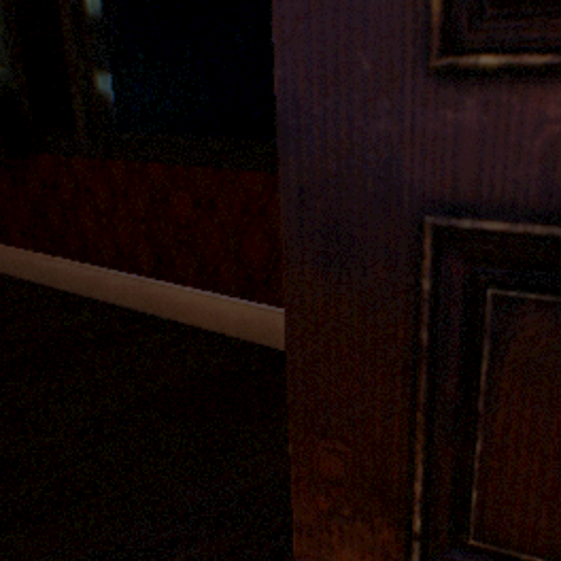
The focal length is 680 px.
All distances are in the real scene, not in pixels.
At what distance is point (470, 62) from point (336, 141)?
18cm

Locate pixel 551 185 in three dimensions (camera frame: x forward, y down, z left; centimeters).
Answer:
(67, -9, -27)

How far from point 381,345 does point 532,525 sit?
28 cm

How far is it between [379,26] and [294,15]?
0.10 meters

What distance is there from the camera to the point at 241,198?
8.55 feet

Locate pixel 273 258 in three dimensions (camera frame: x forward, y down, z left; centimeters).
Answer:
(255, -7, 1)

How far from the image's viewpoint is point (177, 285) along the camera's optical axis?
298 centimetres

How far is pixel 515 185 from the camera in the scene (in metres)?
0.70

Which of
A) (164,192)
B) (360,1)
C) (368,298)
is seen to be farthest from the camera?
(164,192)

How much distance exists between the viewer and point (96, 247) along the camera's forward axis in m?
3.35

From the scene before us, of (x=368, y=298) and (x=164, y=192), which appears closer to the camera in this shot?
(x=368, y=298)

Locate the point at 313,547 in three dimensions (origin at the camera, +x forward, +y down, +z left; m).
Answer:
(0.95, 0.39, -0.05)

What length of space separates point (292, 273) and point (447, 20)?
336 mm

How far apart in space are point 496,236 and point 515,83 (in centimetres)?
15

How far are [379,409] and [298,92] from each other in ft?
1.26

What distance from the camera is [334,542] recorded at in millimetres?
927

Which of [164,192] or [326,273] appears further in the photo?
[164,192]

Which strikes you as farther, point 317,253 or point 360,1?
point 317,253

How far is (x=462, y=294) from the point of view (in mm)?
756

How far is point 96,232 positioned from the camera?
131 inches

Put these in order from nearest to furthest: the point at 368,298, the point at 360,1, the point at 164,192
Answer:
the point at 360,1 < the point at 368,298 < the point at 164,192

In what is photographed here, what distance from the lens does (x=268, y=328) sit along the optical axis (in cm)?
261

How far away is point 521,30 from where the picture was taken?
674 mm
